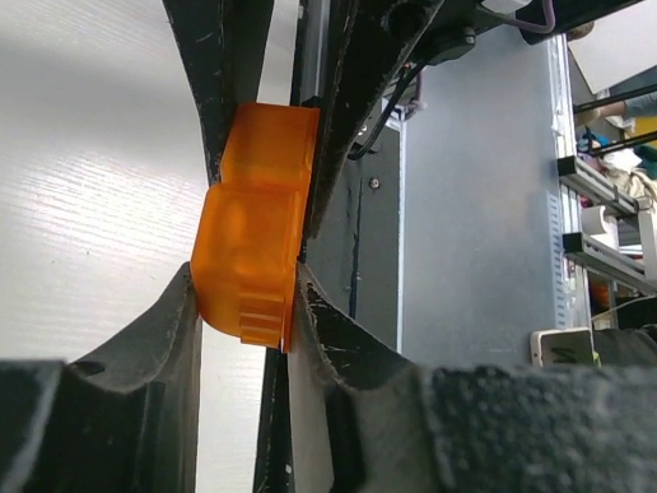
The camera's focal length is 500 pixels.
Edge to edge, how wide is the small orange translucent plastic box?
Maybe 2.5 cm.
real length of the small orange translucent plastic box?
Maybe 6.4 cm.
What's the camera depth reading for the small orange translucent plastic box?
11.7 cm, roughly.
